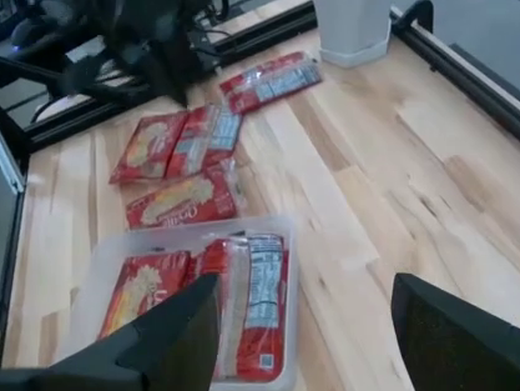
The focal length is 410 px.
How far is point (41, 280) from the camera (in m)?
0.584
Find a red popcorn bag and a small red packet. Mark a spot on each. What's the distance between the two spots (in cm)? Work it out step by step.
Red popcorn bag: pixel (284, 75), depth ≈ 71.4 cm
Small red packet: pixel (207, 140), depth ≈ 66.0 cm
Gap in the image plane ≈ 18.0 cm
Depth gap = 71.4 − 66.0 = 5.4 cm
Straight-line distance = √(gap in the image plane² + depth gap²) = √(18.0² + 5.4²) = 18.8 cm
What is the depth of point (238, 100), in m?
0.705
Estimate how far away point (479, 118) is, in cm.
54.8
